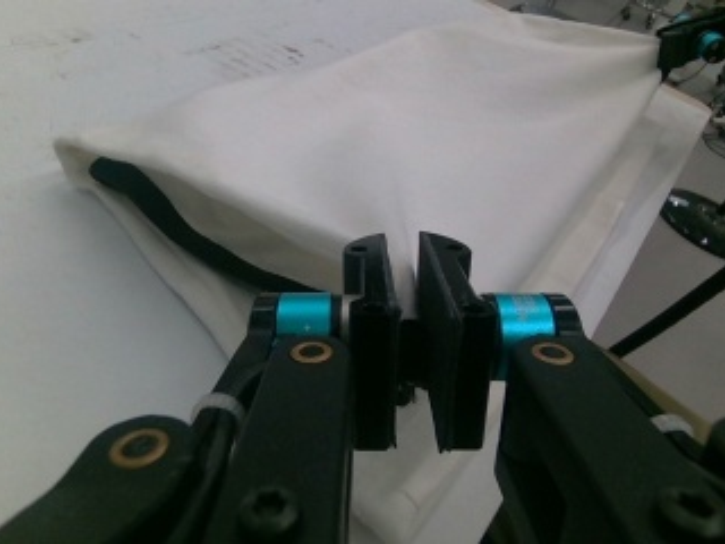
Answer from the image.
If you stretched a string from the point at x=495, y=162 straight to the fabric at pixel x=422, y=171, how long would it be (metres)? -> 0.044
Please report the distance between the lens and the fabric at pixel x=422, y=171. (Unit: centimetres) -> 21.9
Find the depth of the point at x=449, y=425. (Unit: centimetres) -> 8.5
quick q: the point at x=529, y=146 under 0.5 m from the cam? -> Yes.
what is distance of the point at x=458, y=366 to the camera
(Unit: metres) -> 0.082
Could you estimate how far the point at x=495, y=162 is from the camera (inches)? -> 9.4
